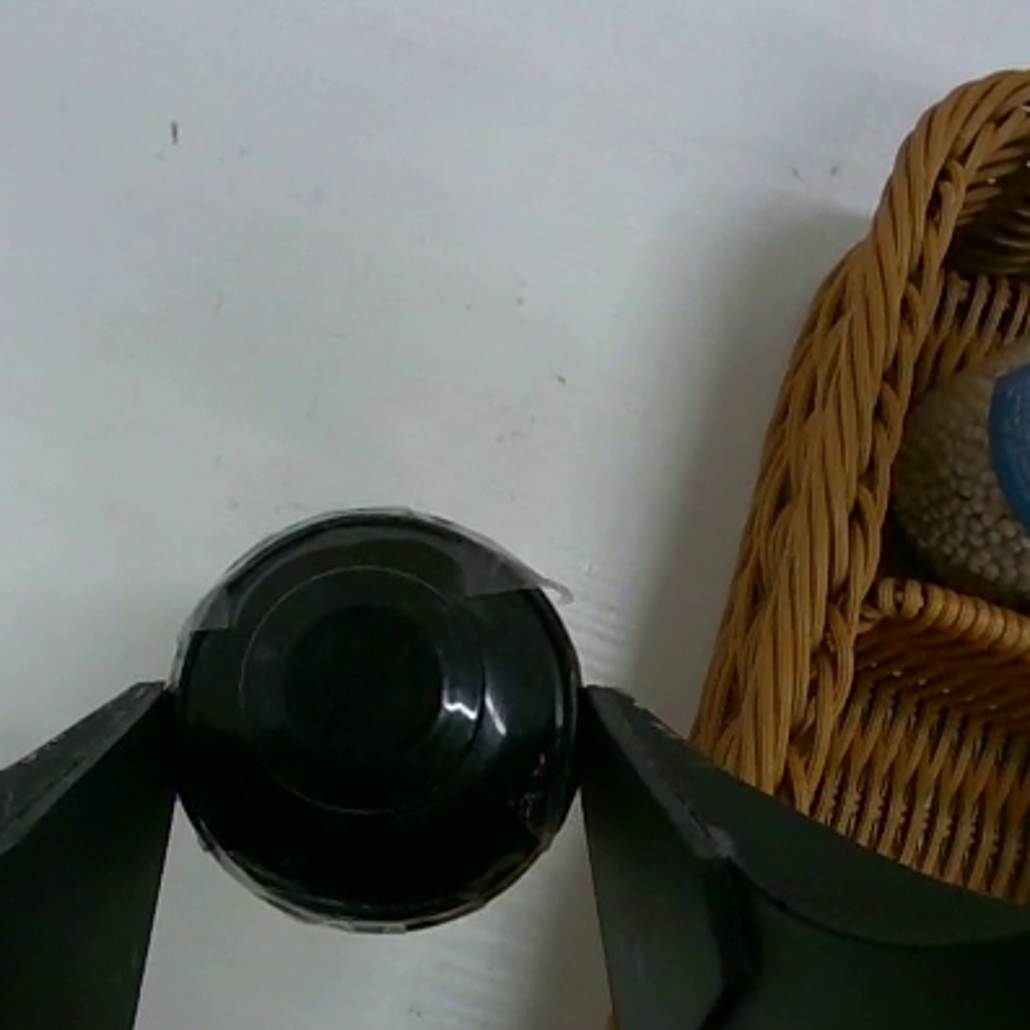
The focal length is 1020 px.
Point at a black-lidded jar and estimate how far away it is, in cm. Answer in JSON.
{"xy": [374, 681], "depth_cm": 12.7}
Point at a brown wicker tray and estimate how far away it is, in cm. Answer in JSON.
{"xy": [1020, 753], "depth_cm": 23.8}
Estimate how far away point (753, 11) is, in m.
0.280
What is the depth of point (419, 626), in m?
0.129
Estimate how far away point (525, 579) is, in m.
0.142
